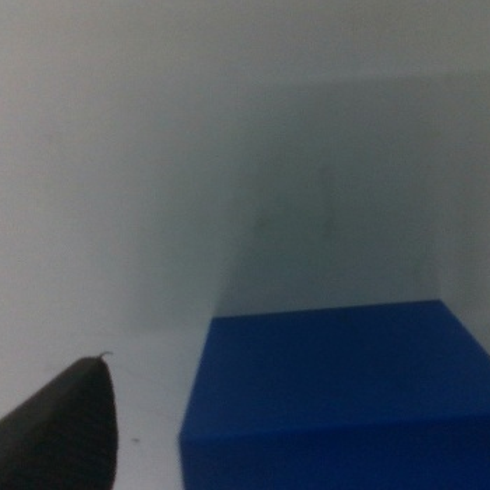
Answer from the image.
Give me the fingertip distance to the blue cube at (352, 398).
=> 18 mm
